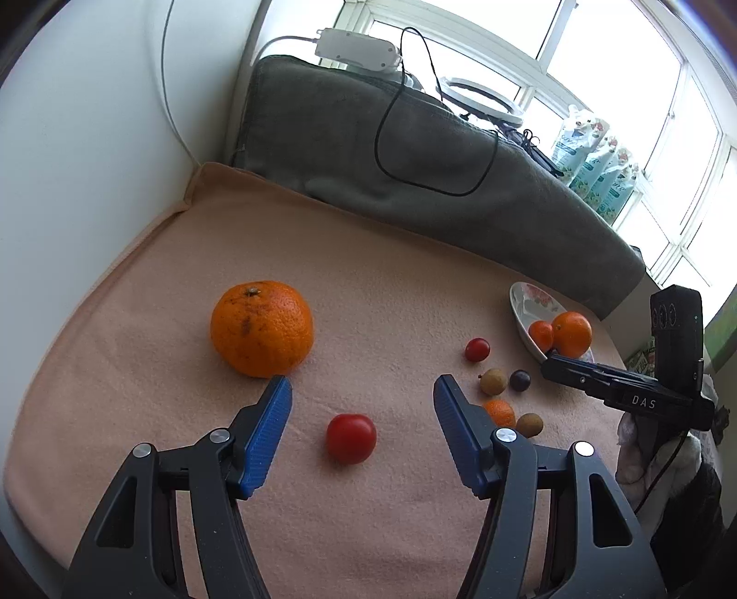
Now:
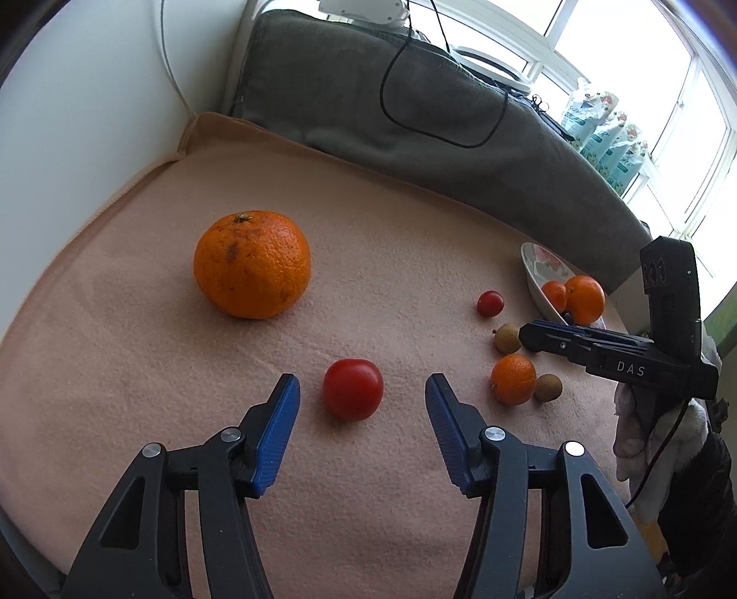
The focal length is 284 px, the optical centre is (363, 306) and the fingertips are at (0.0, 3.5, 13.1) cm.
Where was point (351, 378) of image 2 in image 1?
[349, 430]
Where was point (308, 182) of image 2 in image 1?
[308, 234]
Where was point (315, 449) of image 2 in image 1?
[321, 487]
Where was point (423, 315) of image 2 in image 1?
[414, 366]
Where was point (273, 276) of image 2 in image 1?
[282, 346]
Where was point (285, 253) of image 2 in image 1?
[291, 325]
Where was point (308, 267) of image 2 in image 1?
[311, 333]
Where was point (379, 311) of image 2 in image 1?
[374, 364]
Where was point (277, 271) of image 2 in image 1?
[285, 342]
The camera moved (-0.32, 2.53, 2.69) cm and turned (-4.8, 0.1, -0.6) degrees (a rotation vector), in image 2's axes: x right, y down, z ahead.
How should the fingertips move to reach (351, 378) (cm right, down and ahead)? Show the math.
In image 1: (349, 430)
Lens distortion: too large to triangulate
Depth by eye ~ 13.5 cm
Right of the camera = (x - centre x) * depth / focal length = (351 - 363) * 13.5 / 284 = -0.6 cm
Down from the camera = (y - centre y) * depth / focal length = (378 - 306) * 13.5 / 284 = 3.4 cm
Offset = (right, down, depth) - fingertips = (-0.6, 3.4, 13.5) - (0.0, 3.5, 13.1) = (-0.6, -0.1, 0.4) cm
Is that point where the fingertips would close? yes
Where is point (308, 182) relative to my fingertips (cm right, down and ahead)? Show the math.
In image 1: (308, 234)
Lens distortion: too large to triangulate
Depth by eye ~ 29.1 cm
Right of the camera ~ -6.2 cm
Down from the camera ~ -13.8 cm
Offset = (right, down, depth) - fingertips = (-6.2, -13.8, 29.1) - (0.0, 3.5, 13.1) = (-6.2, -17.3, 16.0) cm
Is that point where the fingertips would close? no
